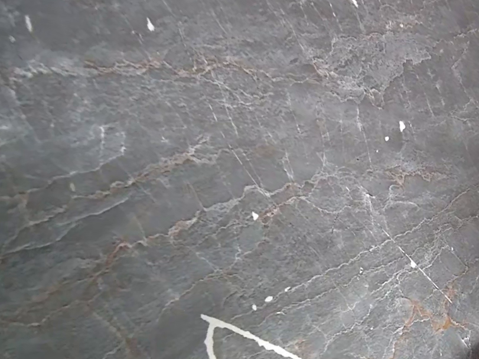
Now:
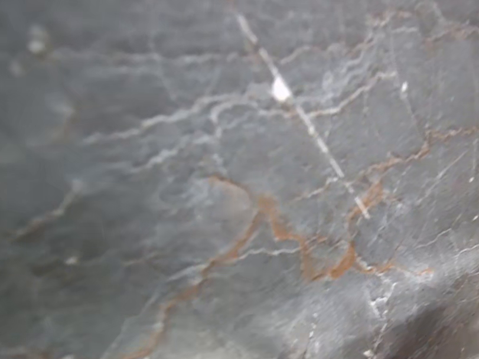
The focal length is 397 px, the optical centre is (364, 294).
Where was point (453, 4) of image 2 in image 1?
[463, 220]
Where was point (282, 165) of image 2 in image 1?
[419, 294]
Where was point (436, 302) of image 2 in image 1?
out of view
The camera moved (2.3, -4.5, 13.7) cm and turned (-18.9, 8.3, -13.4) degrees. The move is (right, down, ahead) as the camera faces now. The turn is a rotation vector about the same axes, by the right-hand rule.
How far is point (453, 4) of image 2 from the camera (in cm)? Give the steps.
In image 1: (463, 220)
Lens distortion: small, but non-square pixels can throw off triangulation
Estimated depth ≈ 10.1 cm
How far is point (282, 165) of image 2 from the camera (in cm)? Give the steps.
In image 1: (419, 294)
Lens distortion: small, but non-square pixels can throw off triangulation
Estimated depth ≈ 7.9 cm
